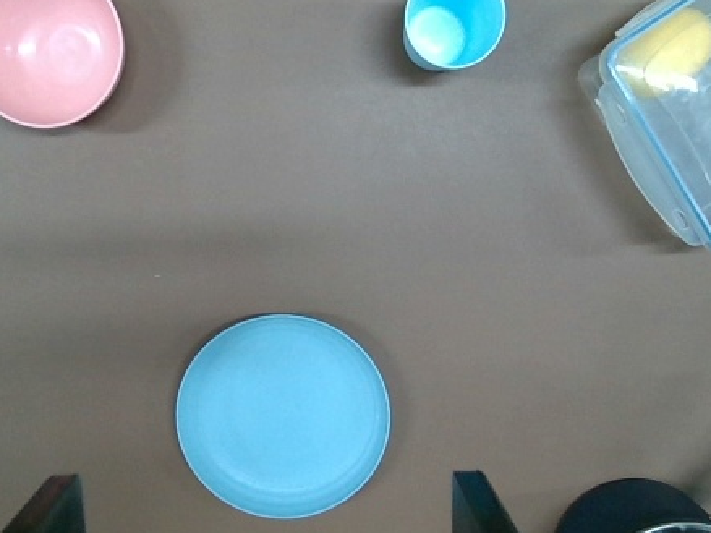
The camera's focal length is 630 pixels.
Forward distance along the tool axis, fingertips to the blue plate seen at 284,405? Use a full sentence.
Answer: Depth-wise, along the approach, the blue plate seen at 284,405 lies in front of the fingers by 424 mm.
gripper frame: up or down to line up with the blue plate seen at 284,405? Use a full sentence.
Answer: To aim directly at the blue plate seen at 284,405, the end effector must shift, in its own frame, down.
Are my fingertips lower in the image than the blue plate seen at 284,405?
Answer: Yes.
